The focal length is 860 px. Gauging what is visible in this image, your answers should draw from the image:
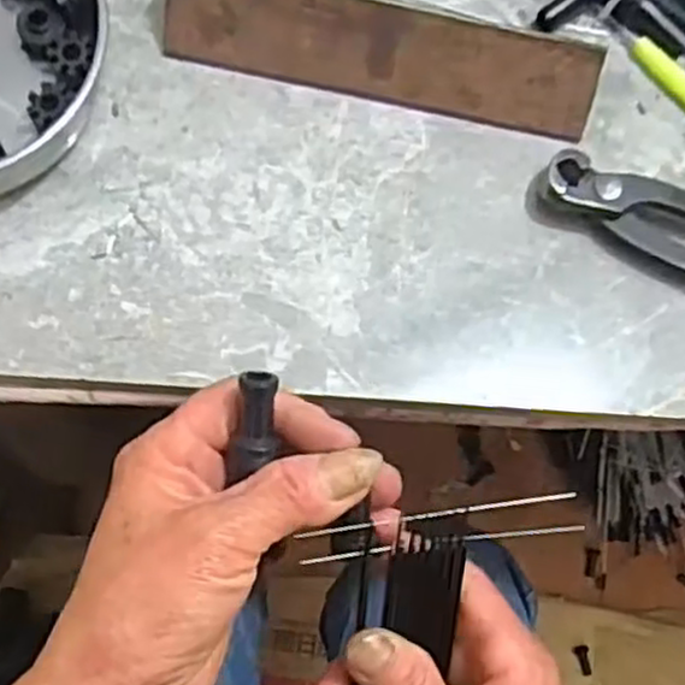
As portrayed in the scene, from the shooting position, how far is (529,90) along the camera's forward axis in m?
0.402

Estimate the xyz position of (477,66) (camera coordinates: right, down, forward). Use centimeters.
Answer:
(5.7, -11.2, 39.8)

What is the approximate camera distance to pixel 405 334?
0.366 m

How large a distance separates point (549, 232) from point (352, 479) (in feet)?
0.548

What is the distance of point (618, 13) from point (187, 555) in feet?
1.072

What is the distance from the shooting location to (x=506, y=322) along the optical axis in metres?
0.375

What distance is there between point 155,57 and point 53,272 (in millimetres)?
107

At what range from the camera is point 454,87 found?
0.401 metres

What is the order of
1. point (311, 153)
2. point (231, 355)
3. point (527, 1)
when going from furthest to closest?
point (527, 1) > point (311, 153) > point (231, 355)

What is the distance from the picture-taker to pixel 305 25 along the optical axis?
0.392 metres

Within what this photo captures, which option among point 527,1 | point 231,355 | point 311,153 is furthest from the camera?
point 527,1

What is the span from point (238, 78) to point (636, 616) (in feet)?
3.273

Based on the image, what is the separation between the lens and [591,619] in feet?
3.738

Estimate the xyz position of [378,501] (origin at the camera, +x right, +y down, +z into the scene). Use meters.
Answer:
(0.013, 0.057, 0.300)

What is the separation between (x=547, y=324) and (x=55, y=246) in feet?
0.672

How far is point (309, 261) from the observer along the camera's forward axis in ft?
1.223

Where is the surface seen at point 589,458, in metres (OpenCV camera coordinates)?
(0.346, 0.166, 1.196)

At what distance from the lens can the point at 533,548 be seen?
1176 millimetres

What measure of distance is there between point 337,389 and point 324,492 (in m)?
0.080

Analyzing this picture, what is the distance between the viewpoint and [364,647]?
288 mm

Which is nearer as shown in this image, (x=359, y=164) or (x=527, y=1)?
(x=359, y=164)

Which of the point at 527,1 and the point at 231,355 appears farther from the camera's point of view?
the point at 527,1
